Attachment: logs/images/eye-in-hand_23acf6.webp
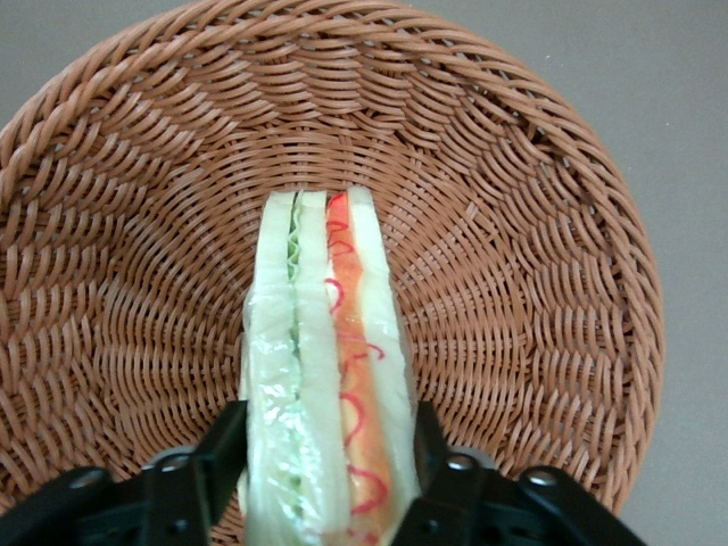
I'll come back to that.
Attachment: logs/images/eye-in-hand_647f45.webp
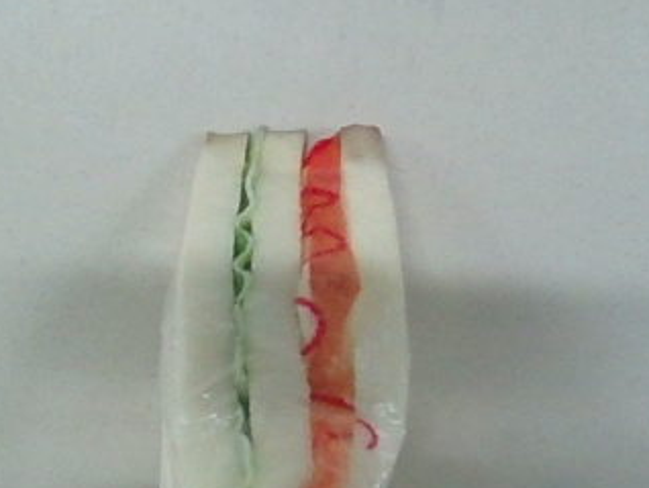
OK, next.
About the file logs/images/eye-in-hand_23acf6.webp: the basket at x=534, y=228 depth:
0.208 m
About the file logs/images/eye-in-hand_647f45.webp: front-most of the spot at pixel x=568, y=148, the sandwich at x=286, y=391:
the sandwich at x=286, y=391
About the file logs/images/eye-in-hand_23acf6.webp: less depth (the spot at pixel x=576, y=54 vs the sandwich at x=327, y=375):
the sandwich at x=327, y=375
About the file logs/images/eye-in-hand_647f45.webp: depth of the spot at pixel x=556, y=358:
0.225 m
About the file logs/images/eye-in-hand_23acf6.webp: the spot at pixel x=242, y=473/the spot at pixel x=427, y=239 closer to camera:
the spot at pixel x=242, y=473
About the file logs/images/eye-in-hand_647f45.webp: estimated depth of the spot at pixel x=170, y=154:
0.208 m
